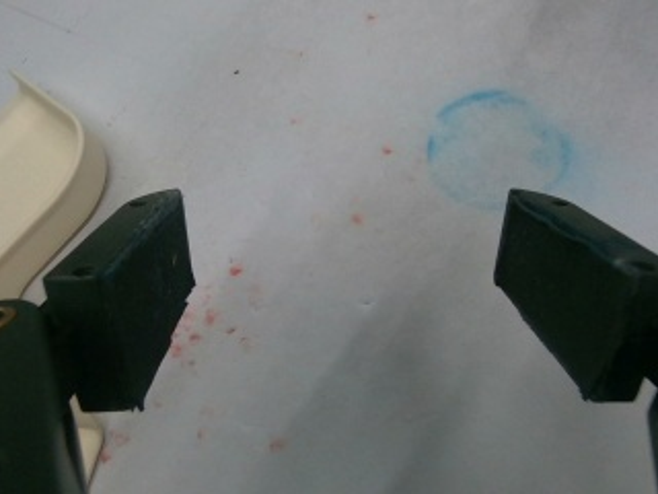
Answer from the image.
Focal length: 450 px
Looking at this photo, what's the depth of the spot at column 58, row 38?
About 9.7 inches
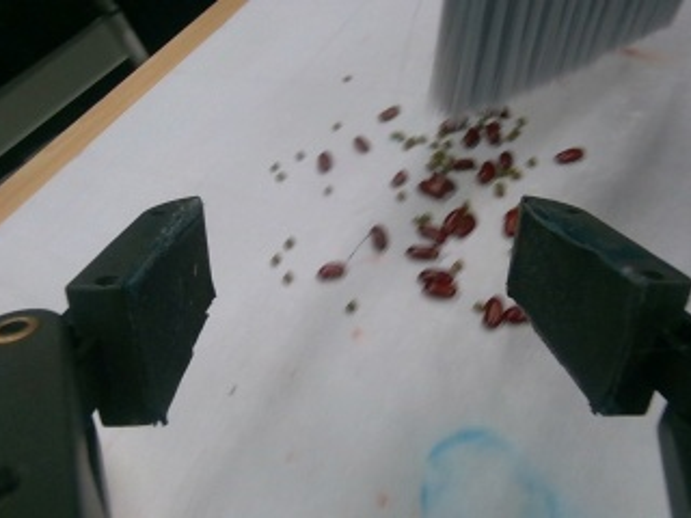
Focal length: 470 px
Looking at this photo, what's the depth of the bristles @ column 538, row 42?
About 8.7 inches
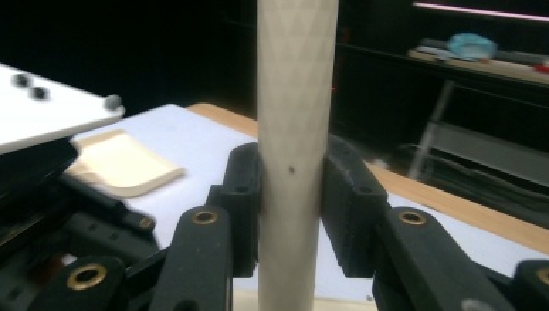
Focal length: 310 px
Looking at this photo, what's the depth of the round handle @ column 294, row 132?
About 3.4 inches
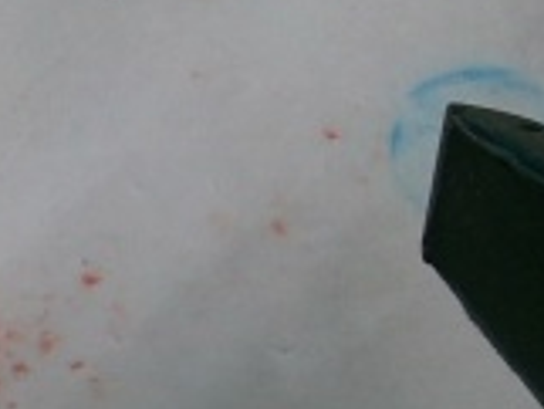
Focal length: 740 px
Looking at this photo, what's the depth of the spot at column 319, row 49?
About 8.0 inches
